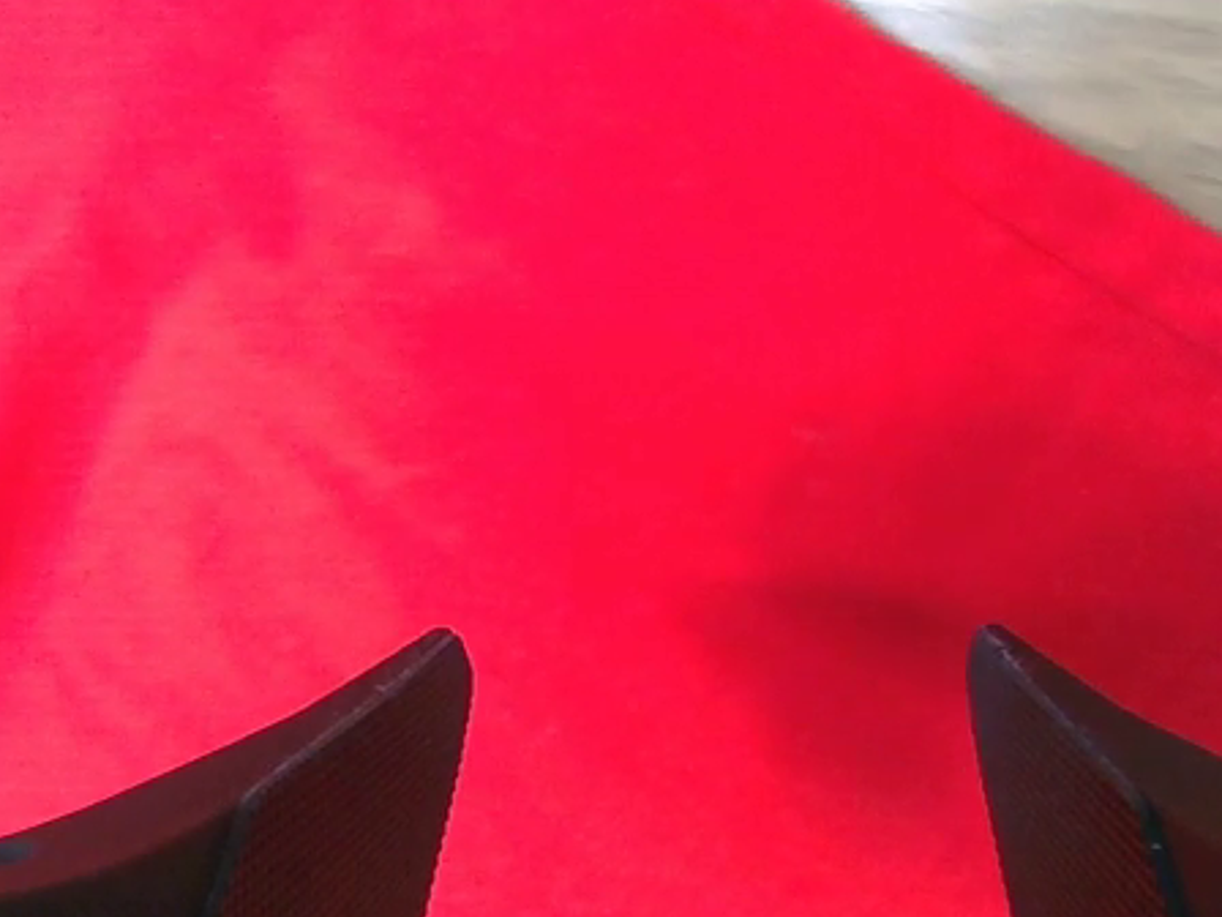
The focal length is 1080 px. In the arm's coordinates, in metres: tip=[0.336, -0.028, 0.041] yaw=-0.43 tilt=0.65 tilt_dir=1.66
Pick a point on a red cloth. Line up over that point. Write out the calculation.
Red cloth: pixel (399, 244)
Going straight down, the gripper lands at: (783, 576)
Gap right in the image: about -0.069 m
Gap up in the image: about 0.052 m
Image right, in the arm's axes = (cos(yaw), sin(yaw)) = (cos(-0.43), sin(-0.43)) = (0.909, -0.417)
Image up, in the arm's axes = (-sin(yaw), cos(yaw)) = (0.417, 0.909)
Move = gap right * image right + gap up * image up = -0.069 * (0.909, -0.417) + 0.052 * (0.417, 0.909) = (-0.041, 0.076) m
Target = tip + move = (0.336, -0.028) + (-0.041, 0.076) = (0.295, 0.048) m
Distance to move = sqrt((-0.041)^2 + 0.076^2) = 0.086 m
Lined up to begin with (within 0.02 m)? 0.086 >= 0.02, so no
